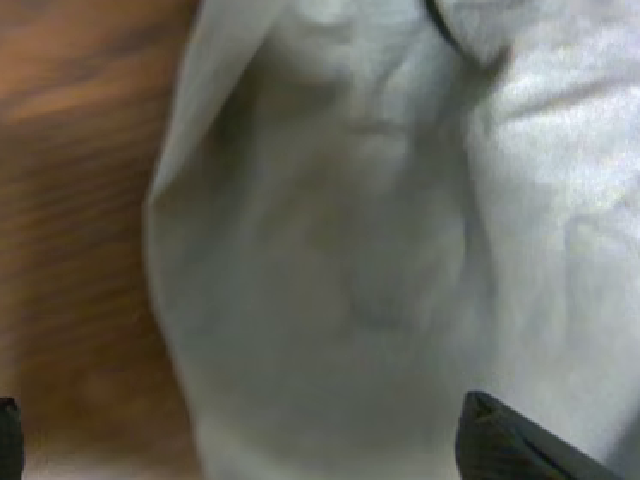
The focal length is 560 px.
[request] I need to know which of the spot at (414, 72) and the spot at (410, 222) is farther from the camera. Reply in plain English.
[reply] It's the spot at (414, 72).
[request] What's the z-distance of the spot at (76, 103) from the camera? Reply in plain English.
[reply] 13.3 cm or so.
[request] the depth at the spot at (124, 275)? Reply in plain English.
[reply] Around 13.2 cm.
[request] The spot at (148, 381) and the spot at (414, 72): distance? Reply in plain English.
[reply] Estimated: 10.6 cm.
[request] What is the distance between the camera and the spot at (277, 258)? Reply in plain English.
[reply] The depth is 12.7 cm.
